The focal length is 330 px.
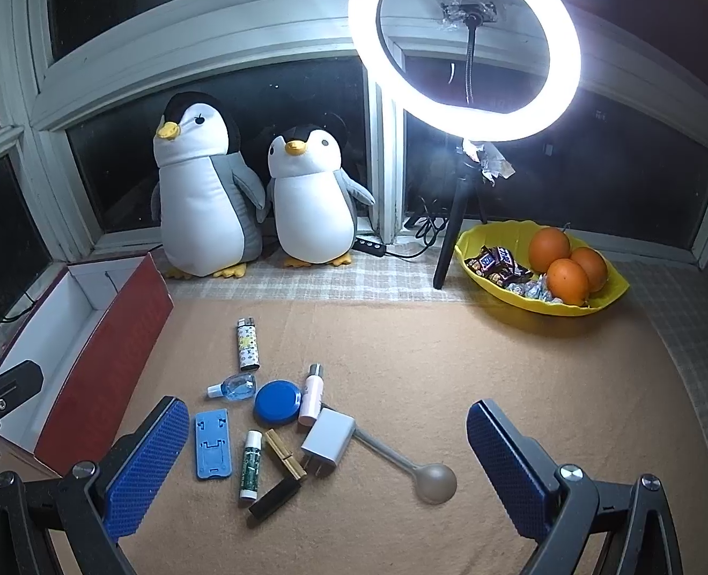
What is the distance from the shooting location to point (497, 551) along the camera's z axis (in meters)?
0.20

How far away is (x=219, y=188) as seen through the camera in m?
0.44

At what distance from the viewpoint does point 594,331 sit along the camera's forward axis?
0.39 m

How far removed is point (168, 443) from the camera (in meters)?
0.08

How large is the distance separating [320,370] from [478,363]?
0.607ft

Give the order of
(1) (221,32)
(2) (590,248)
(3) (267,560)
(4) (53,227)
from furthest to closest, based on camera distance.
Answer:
1. (4) (53,227)
2. (2) (590,248)
3. (1) (221,32)
4. (3) (267,560)

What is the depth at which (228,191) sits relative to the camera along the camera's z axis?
454 millimetres

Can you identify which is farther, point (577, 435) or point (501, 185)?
point (501, 185)

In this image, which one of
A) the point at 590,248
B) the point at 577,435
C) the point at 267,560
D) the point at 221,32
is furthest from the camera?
the point at 590,248

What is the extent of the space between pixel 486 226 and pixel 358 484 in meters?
0.43

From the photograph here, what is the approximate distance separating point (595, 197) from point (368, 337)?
1.775ft

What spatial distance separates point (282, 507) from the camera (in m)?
0.24

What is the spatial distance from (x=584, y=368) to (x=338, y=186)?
420 millimetres

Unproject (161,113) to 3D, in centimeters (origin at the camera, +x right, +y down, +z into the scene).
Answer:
(-33.8, -32.2, 46.6)

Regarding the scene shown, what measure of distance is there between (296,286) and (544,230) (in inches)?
15.98

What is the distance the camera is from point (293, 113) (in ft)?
1.58

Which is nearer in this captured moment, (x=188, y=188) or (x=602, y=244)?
(x=188, y=188)

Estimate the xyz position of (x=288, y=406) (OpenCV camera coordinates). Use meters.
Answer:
(-0.065, 0.121, 0.316)

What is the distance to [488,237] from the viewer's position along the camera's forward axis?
1.684ft

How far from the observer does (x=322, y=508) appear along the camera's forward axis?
24.6 centimetres

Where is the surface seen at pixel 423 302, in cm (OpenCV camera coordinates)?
(9.6, 2.1, 45.1)

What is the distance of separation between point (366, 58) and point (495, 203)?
35.3 centimetres

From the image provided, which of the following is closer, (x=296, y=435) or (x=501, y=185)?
(x=296, y=435)
